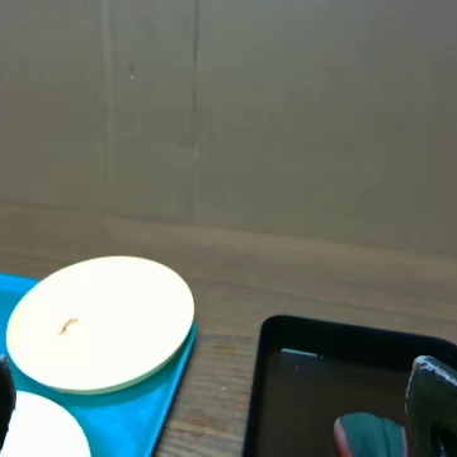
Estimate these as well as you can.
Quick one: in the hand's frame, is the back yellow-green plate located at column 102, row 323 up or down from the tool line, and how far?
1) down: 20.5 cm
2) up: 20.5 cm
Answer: 1
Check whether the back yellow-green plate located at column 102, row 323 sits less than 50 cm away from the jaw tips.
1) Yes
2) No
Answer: 1
